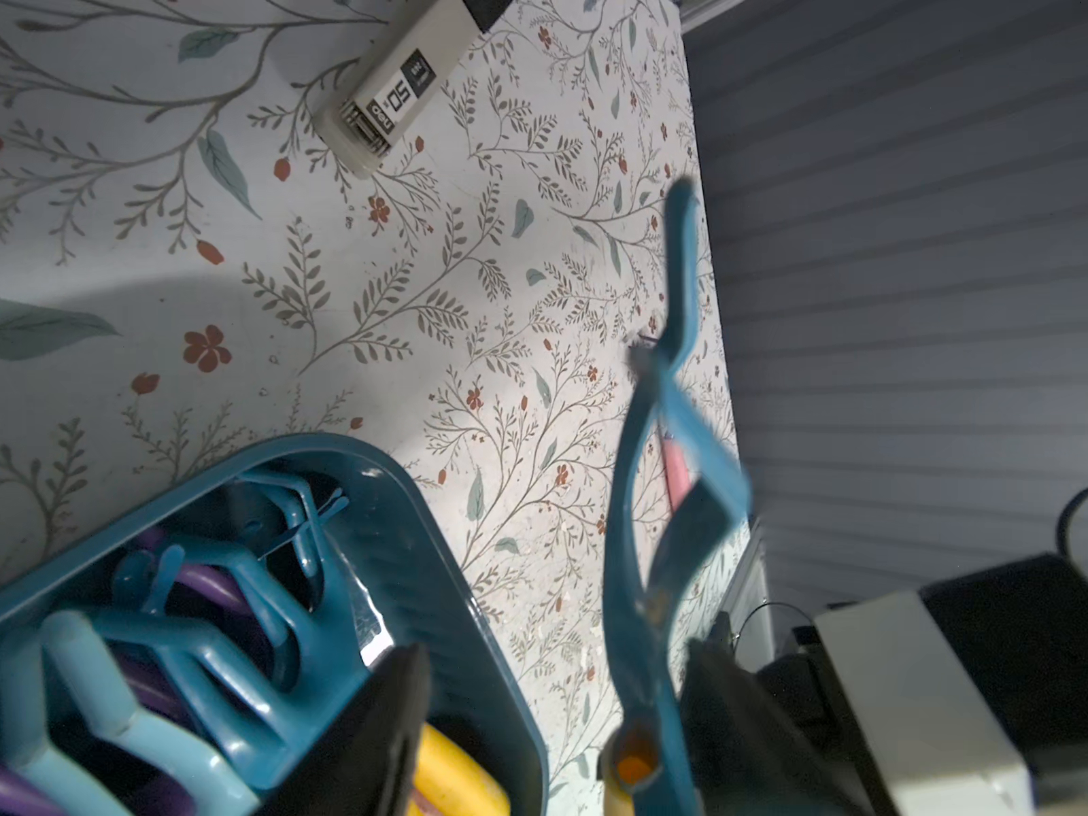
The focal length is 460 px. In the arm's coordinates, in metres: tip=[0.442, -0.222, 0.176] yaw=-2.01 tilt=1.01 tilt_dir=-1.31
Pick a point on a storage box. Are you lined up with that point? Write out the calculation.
Storage box: at (434, 551)
Going straight down, the gripper lands at: (286, 569)
Error right in the picture ≈ 0.045 m
Error up in the picture ≈ 0.005 m
Picture right, in the arm's axes = (cos(yaw), sin(yaw)) = (cos(-2.01), sin(-2.01)) = (-0.425, -0.905)
Picture up, in the arm's axes = (-sin(yaw), cos(yaw)) = (0.905, -0.425)
Move = error right · picture right + error up · picture up = 0.045 · (-0.425, -0.905) + 0.005 · (0.905, -0.425) = (-0.015, -0.043) m
New position = tip + move = (0.442, -0.222) + (-0.015, -0.043) = (0.427, -0.265) m
Length of the move = √((-0.015)² + (-0.043)²) = 0.046 m
Lined up (within 0.02 m)? 0.046 ≥ 0.02, so no
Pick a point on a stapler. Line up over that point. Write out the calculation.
Stapler: at (392, 99)
Going straight down, the gripper lands at: (286, 569)
Error right in the picture ≈ 0.025 m
Error up in the picture ≈ 0.192 m
Picture right, in the arm's axes = (cos(yaw), sin(yaw)) = (cos(-2.01), sin(-2.01)) = (-0.425, -0.905)
Picture up, in the arm's axes = (-sin(yaw), cos(yaw)) = (0.905, -0.425)
Move = error right · picture right + error up · picture up = 0.025 · (-0.425, -0.905) + 0.192 · (0.905, -0.425) = (0.163, -0.104) m
New position = tip + move = (0.442, -0.222) + (0.163, -0.104) = (0.605, -0.326) m
Length of the move = √(0.163² + (-0.104)²) = 0.193 m
Lined up before moving (within 0.02 m)? 0.193 ≥ 0.02, so no
